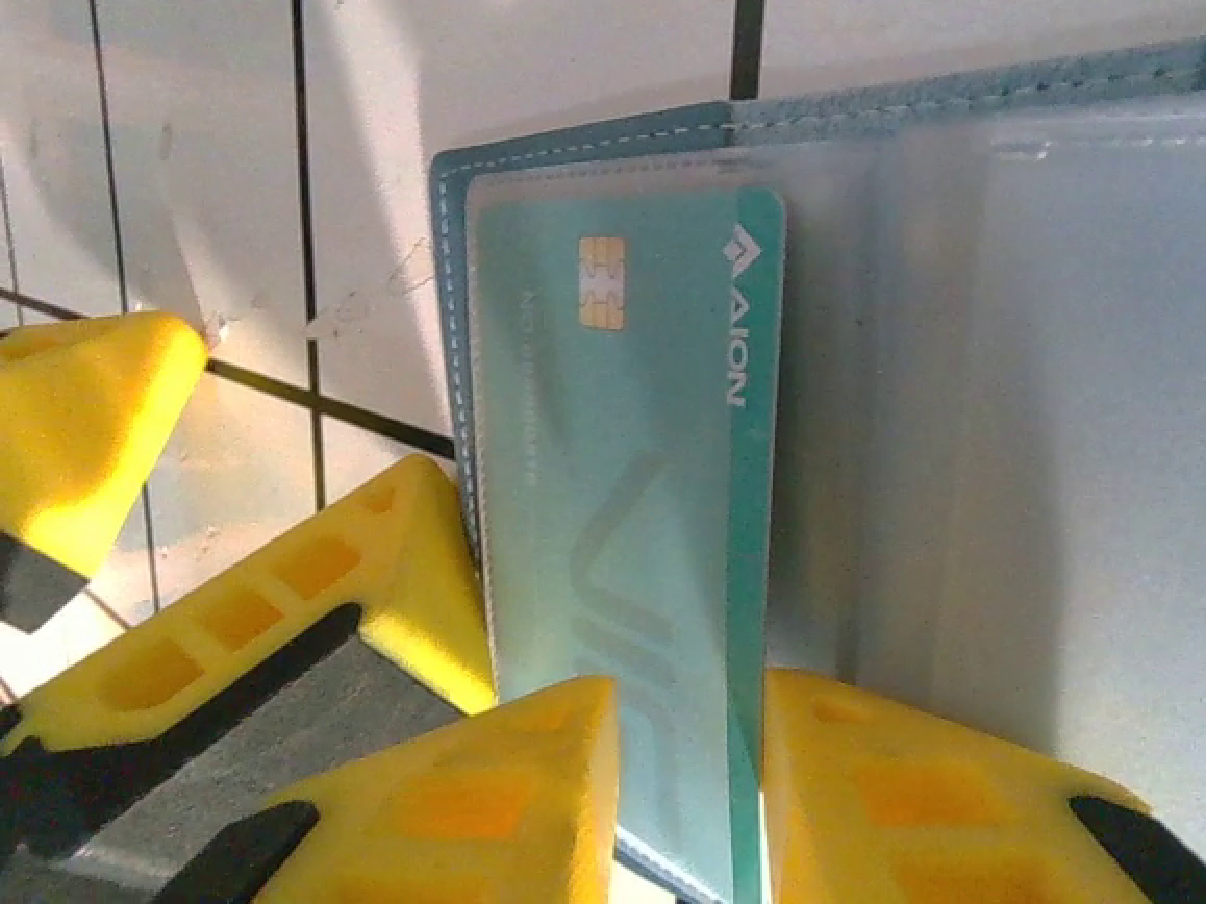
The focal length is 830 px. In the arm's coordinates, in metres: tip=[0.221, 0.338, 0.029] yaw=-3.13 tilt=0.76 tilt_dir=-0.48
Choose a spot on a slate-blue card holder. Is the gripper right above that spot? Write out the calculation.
Slate-blue card holder: at (1084, 425)
Going straight down, the gripper lands at: (684, 716)
Error right in the image: about 0.037 m
Error up in the image: about 0.035 m
Image right, in the arm's axes = (cos(yaw), sin(yaw)) = (cos(-3.13), sin(-3.13)) = (-1.000, -0.012)
Image up, in the arm's axes = (-sin(yaw), cos(yaw)) = (0.012, -1.000)
Move = error right * image right + error up * image up = 0.037 * (-1.000, -0.012) + 0.035 * (0.012, -1.000) = (-0.037, -0.035) m
Target = tip + move = (0.221, 0.338) + (-0.037, -0.035) = (0.184, 0.303) m
Distance to move = sqrt((-0.037)^2 + (-0.035)^2) = 0.051 m
Lined up (within 0.02 m)? 0.051 >= 0.02, so no
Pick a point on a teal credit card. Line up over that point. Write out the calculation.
Teal credit card: at (625, 488)
Going straight down, the gripper lands at: (684, 716)
Error right in the image: about -0.008 m
Error up in the image: about 0.026 m
Image right, in the arm's axes = (cos(yaw), sin(yaw)) = (cos(-3.13), sin(-3.13)) = (-1.000, -0.012)
Image up, in the arm's axes = (-sin(yaw), cos(yaw)) = (0.012, -1.000)
Move = error right * image right + error up * image up = -0.008 * (-1.000, -0.012) + 0.026 * (0.012, -1.000) = (0.008, -0.026) m
Target = tip + move = (0.221, 0.338) + (0.008, -0.026) = (0.229, 0.312) m
Distance to move = sqrt(0.008^2 + (-0.026)^2) = 0.027 m
Lined up to begin with (within 0.02 m)? 0.027 >= 0.02, so no
